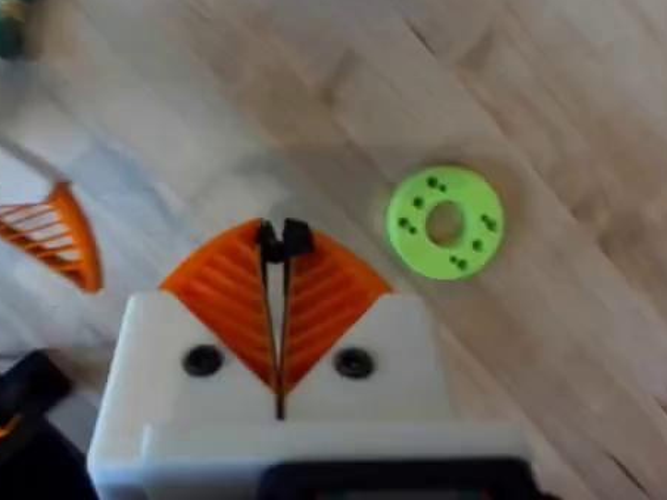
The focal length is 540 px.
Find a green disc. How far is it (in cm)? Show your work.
Location: (452, 259)
Edges: (386, 222), (502, 222)
Apparent span = 502 - 386 = 116 px
Physical span ~ 9.2 cm
Distance from the camera = focal length * physical span / apparent span = 540 * 9.2 / 116 = 42.8 cm
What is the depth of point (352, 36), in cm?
42.5
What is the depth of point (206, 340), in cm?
14.8
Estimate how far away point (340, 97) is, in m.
0.43
